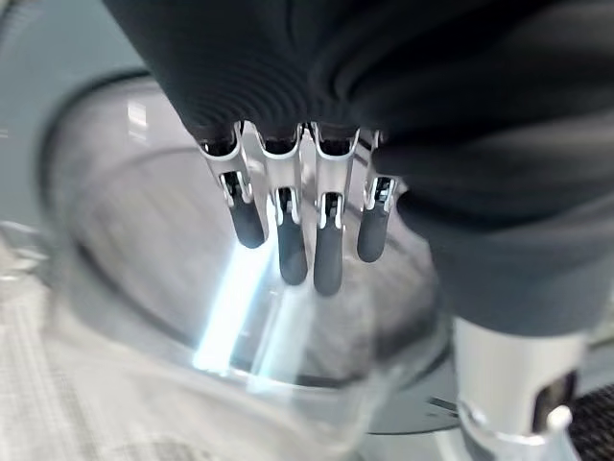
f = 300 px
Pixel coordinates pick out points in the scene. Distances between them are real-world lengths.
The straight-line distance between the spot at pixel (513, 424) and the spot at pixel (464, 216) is 5.4 centimeters.
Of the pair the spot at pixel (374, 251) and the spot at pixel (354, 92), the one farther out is the spot at pixel (374, 251).
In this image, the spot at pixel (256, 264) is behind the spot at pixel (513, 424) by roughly 12.0 centimeters.
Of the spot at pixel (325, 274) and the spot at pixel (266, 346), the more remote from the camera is the spot at pixel (266, 346).
